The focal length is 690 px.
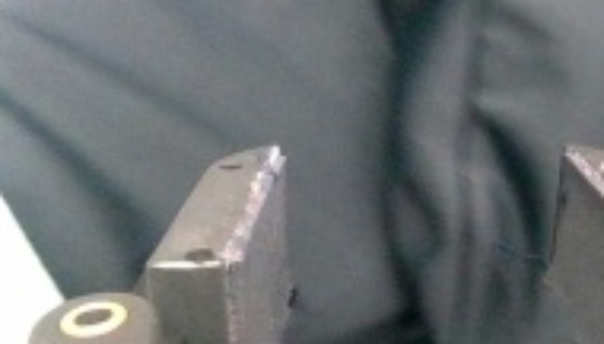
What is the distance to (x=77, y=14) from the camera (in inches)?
6.92

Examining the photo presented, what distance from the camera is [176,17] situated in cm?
17.9

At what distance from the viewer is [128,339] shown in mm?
73

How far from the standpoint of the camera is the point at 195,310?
8.3 cm

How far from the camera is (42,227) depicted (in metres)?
0.16
